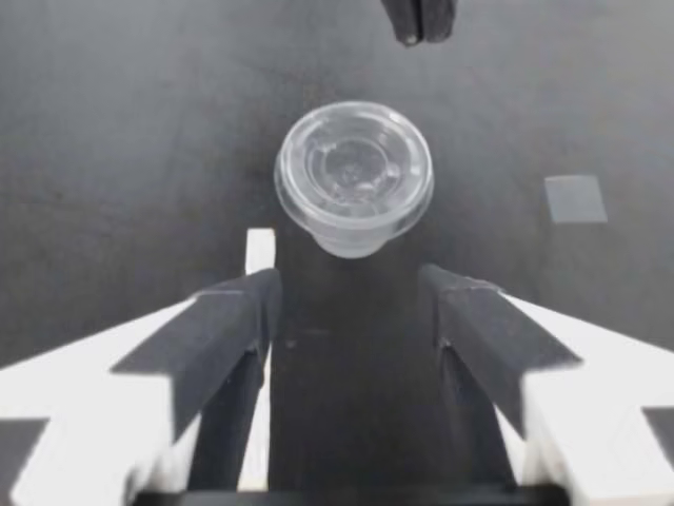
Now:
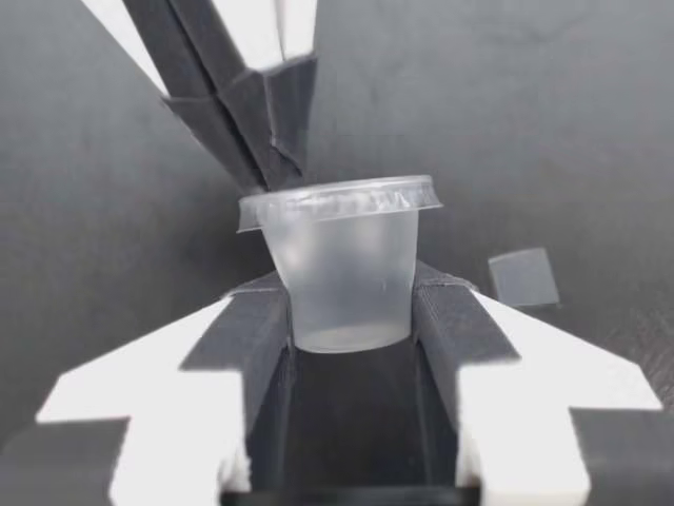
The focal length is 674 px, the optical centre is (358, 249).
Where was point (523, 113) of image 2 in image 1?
[584, 65]
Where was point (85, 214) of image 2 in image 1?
[172, 89]
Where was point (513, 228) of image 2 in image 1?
[569, 156]
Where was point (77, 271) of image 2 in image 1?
[158, 135]
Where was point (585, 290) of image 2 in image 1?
[630, 216]
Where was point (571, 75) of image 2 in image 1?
[629, 41]
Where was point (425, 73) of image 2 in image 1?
[499, 20]
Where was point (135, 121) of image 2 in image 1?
[228, 20]
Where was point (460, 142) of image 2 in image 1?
[526, 80]
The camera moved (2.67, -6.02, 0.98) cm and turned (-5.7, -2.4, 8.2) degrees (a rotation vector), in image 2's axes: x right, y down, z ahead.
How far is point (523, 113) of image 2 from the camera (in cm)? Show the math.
Match in image 1: (584, 65)
Lens distortion: small
Without the rotation = (584, 65) rotated by (5.7, 2.4, -8.2) degrees = (589, -47)
Shift in y = -47 - 113 = -160 px
Pixels from centre = -47 - 249 = -296 px
Depth = (focal length * move down - pixels from centre * move ahead) / shift = (674 * (-6.02) - (-296) * 0.98) / (-160) = (-4057.48 - (-290.08)) / (-160) = -3767.4 / (-160) = 23.5 cm
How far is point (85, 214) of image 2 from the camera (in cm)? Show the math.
Match in image 1: (172, 89)
Lens distortion: small
Without the rotation = (172, 89) rotated by (5.7, 2.4, -8.2) degrees = (171, 46)
Shift in y = 46 - 214 = -168 px
Pixels from centre = 46 - 249 = -203 px
Depth = (focal length * move down - pixels from centre * move ahead) / shift = (674 * (-6.02) - (-203) * 0.98) / (-168) = (-4057.48 - (-198.94)) / (-168) = -3858.54 / (-168) = 23.0 cm
